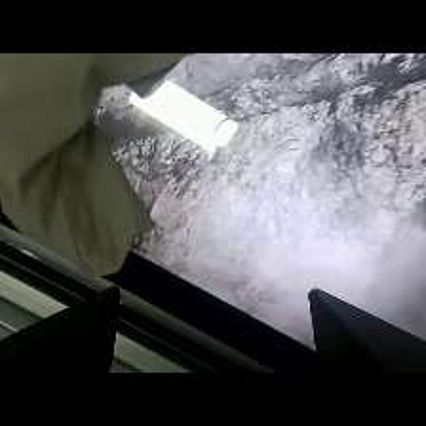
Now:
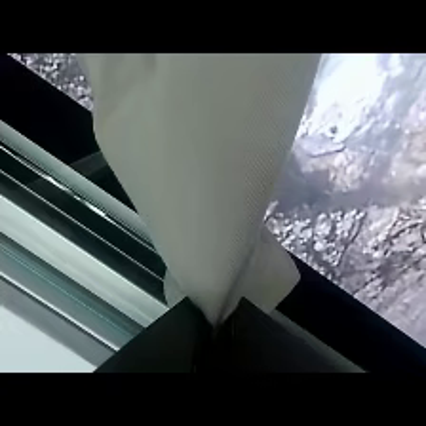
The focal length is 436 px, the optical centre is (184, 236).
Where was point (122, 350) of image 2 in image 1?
on the gripper
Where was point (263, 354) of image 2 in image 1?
on the gripper
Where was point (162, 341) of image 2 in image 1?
on the gripper
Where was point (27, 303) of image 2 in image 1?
out of view
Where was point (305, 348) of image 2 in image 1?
on the gripper
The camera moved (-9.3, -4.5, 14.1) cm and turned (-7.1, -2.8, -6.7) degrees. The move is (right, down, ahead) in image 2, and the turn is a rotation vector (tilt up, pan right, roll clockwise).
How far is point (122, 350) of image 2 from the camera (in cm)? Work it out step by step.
Same point in image 1: it moves with the camera, so can't triangulate
Depth ≈ 11.2 cm
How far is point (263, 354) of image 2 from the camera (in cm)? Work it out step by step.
Same point in image 1: it moves with the camera, so can't triangulate
Depth ≈ 11.1 cm
